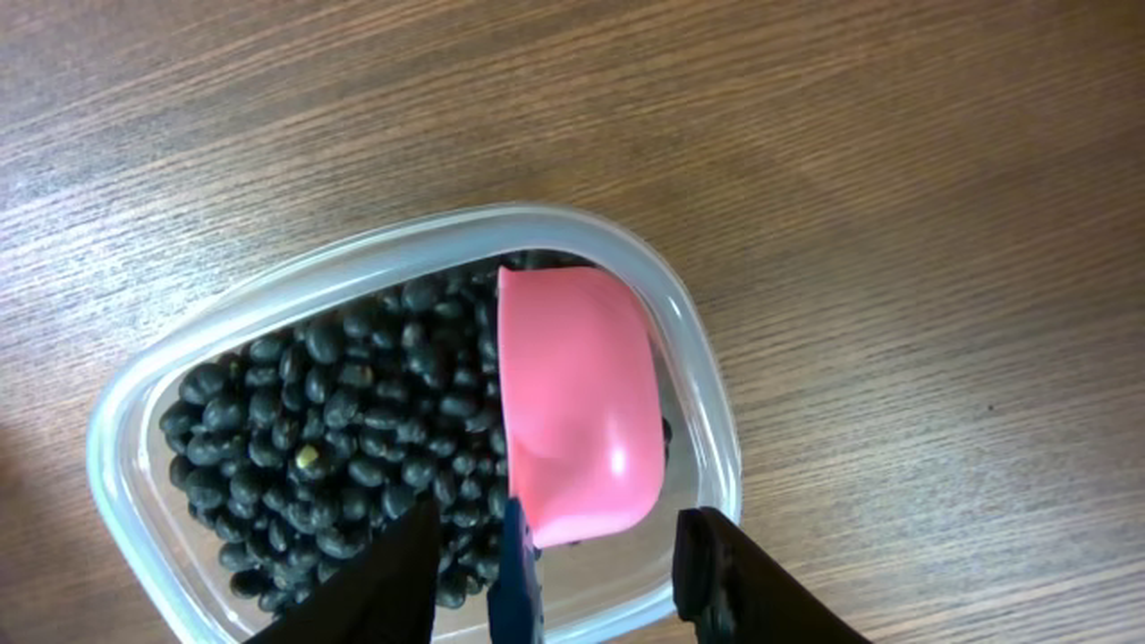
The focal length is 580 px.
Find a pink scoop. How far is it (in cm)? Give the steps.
Position in the image: (578, 372)
Edge pixels: (569, 268), (592, 536)
Size in the image = √((592 − 569)² + (536 − 268)²) = 269 px
True size ≈ 6.6 cm
Distance = focal length × true size ÷ size in the image = 580 × 6.6 ÷ 269 = 14.2 cm
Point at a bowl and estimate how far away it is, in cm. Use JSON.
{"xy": [605, 575], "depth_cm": 16.3}
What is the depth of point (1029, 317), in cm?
20.9
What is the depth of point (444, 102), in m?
0.193
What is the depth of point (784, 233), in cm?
20.2
